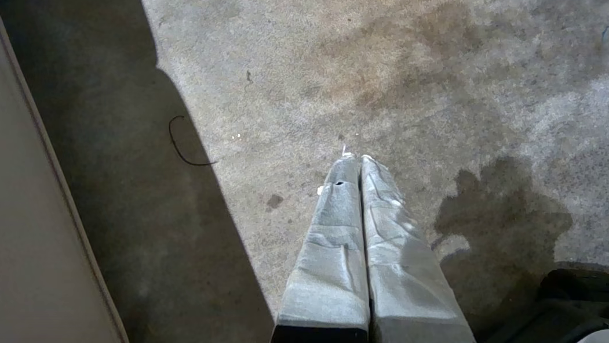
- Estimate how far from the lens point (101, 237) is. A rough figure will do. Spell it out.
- Fifty-nine centimetres
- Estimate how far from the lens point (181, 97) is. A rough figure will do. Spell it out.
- Fifty-nine centimetres
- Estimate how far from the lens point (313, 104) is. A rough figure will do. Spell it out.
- Fifty-seven centimetres
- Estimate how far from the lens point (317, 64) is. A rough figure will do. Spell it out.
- Fifty-seven centimetres
